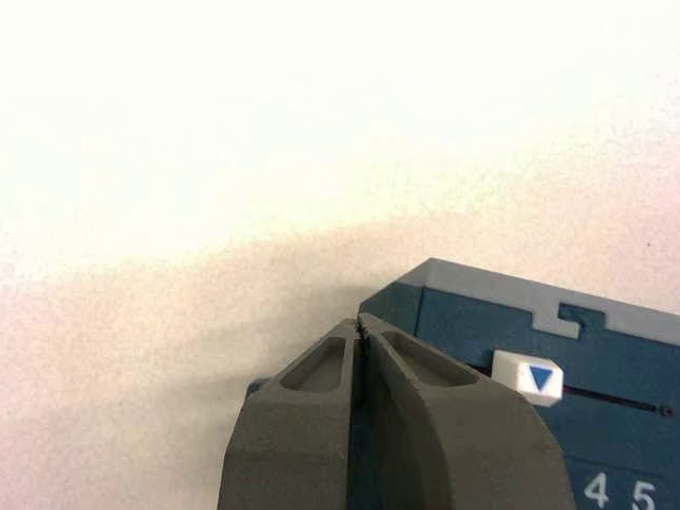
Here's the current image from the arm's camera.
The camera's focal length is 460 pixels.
What depth would a depth sensor at the camera report for the spot at (616, 63), in mm? Roughly 272 mm.
What's the distance to the spot at (667, 271) from the camera position, in mm? Roughly 250 mm.
Find the depth of the spot at (238, 40). Use mm. Roughly 249 mm.
please estimate depth for the spot at (600, 189)
Use mm. Roughly 255 mm.
What's the range from the camera to the spot at (73, 51), in mm? Roughly 239 mm.
